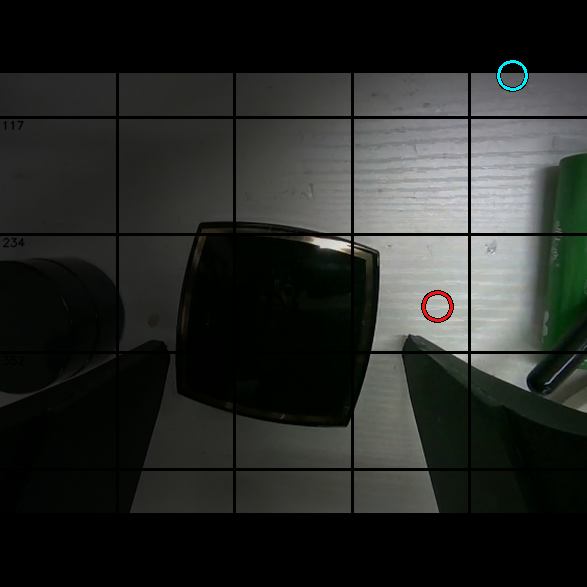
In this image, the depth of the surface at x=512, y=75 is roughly 137mm.
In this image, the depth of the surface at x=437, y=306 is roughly 148mm.
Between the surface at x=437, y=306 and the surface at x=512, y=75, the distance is 82mm.
